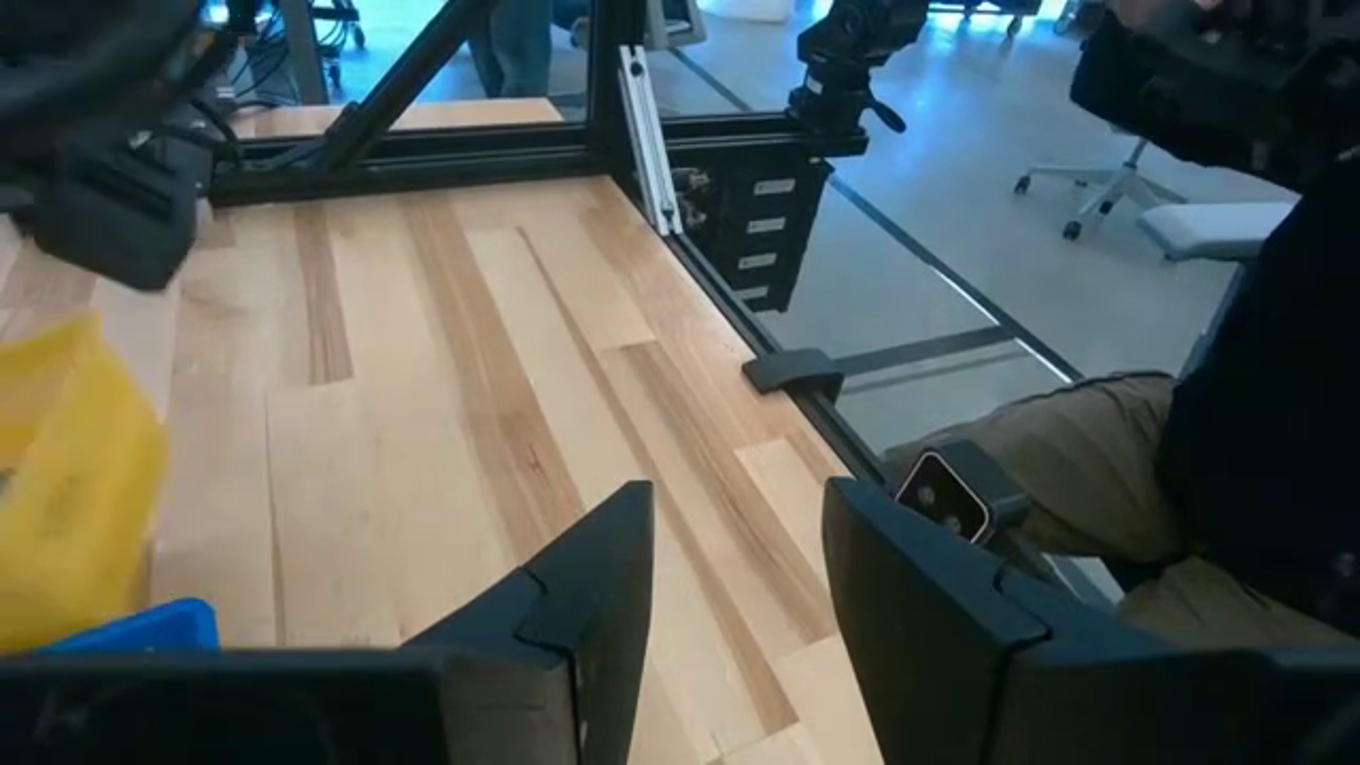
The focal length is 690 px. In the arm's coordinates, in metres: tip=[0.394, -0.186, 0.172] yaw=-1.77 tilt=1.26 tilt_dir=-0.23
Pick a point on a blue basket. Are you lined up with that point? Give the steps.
Blue basket: pixel (177, 625)
Going straight down, the gripper lands: below the image
Gap right in the image: about -0.155 m
Gap up in the image: about 0.046 m
Image right, in the arm's axes = (cos(yaw), sin(yaw)) = (cos(-1.77), sin(-1.77)) = (-0.198, -0.980)
Image up, in the arm's axes = (-sin(yaw), cos(yaw)) = (0.980, -0.198)
Move = gap right * image right + gap up * image up = -0.155 * (-0.198, -0.980) + 0.046 * (0.980, -0.198) = (0.076, 0.143) m
Target = tip + move = (0.394, -0.186) + (0.076, 0.143) = (0.470, -0.043) m
Distance to move = sqrt(0.076^2 + 0.143^2) = 0.162 m
Lined up (within 0.02 m)? 0.162 >= 0.02, so no
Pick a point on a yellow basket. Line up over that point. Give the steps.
Yellow basket: pixel (92, 542)
Going straight down, the gripper lands: below the image
Gap right in the image: about -0.190 m
Gap up in the image: about 0.067 m
Image right, in the arm's axes = (cos(yaw), sin(yaw)) = (cos(-1.77), sin(-1.77)) = (-0.198, -0.980)
Image up, in the arm's axes = (-sin(yaw), cos(yaw)) = (0.980, -0.198)
Move = gap right * image right + gap up * image up = -0.190 * (-0.198, -0.980) + 0.067 * (0.980, -0.198) = (0.103, 0.173) m
Target = tip + move = (0.394, -0.186) + (0.103, 0.173) = (0.497, -0.013) m
Distance to move = sqrt(0.103^2 + 0.173^2) = 0.201 m
Already lined up (within 0.02 m)? 0.201 >= 0.02, so no
